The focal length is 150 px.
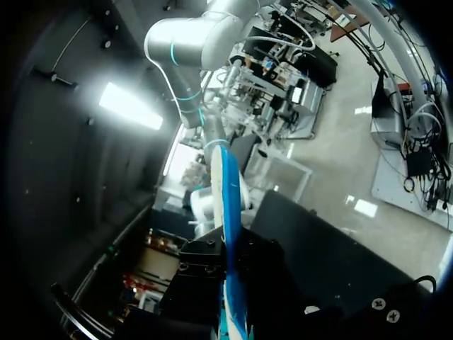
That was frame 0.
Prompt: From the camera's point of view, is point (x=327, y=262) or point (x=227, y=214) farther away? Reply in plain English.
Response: Of point (x=227, y=214) and point (x=327, y=262), the one with the larger depth is point (x=327, y=262).

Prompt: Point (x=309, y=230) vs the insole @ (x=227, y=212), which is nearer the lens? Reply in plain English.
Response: Between point (x=309, y=230) and the insole @ (x=227, y=212), the lens is nearest to the insole @ (x=227, y=212).

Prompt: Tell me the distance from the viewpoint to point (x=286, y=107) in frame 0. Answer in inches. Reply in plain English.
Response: The photo places point (x=286, y=107) in frame 0 at a depth of 75.3 inches.

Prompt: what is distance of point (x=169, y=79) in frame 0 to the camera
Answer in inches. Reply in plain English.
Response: The photo places point (x=169, y=79) in frame 0 at a depth of 11.8 inches.

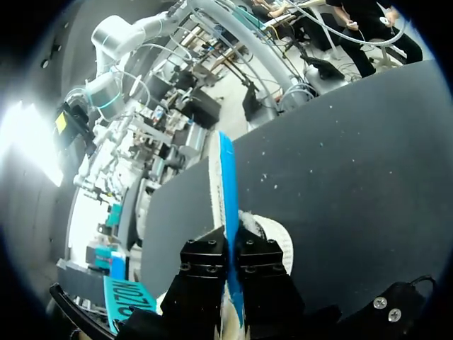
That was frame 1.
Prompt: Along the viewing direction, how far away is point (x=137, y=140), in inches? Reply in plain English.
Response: The distance between the lens and point (x=137, y=140) is 125.6 inches.

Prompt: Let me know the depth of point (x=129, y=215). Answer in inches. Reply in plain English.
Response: The depth of point (x=129, y=215) is 37.5 inches.

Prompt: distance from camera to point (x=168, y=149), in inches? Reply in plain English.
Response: From the lens, point (x=168, y=149) is about 87.4 inches away.

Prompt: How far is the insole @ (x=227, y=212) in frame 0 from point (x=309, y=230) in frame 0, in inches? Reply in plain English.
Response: The distance from the insole @ (x=227, y=212) in frame 0 to point (x=309, y=230) in frame 0 is 14.5 inches.

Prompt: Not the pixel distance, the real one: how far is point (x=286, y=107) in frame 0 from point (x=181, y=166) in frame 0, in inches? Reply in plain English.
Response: The segment joining point (x=286, y=107) in frame 0 and point (x=181, y=166) in frame 0 has a length of 147.4 inches.

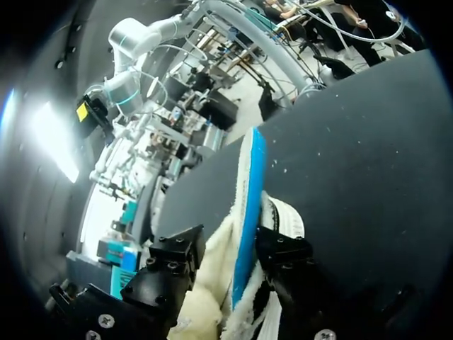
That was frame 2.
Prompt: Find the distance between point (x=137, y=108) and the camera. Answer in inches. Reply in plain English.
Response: As far as I can tell, point (x=137, y=108) is 17.5 inches from the camera.

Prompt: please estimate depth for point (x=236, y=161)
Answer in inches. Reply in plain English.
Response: Point (x=236, y=161) sits 11.2 inches from the camera.

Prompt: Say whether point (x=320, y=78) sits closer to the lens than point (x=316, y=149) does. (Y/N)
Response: N

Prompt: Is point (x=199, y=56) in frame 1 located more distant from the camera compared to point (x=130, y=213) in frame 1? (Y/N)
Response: Y

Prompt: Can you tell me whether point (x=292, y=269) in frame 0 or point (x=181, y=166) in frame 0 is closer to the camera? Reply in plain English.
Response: Of point (x=292, y=269) in frame 0 and point (x=181, y=166) in frame 0, the camera is closer to point (x=292, y=269) in frame 0.

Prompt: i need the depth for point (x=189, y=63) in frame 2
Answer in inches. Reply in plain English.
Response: The photo places point (x=189, y=63) in frame 2 at a depth of 146.7 inches.

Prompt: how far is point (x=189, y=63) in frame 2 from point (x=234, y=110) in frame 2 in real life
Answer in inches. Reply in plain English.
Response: The Euclidean distance from point (x=234, y=110) in frame 2 to point (x=189, y=63) in frame 2 measures 130.3 inches.

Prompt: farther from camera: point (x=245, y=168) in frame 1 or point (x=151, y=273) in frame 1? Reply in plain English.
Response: Of point (x=245, y=168) in frame 1 and point (x=151, y=273) in frame 1, the one with the larger depth is point (x=151, y=273) in frame 1.

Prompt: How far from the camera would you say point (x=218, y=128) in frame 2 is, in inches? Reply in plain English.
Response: The range from the camera to point (x=218, y=128) in frame 2 is 83.9 inches.

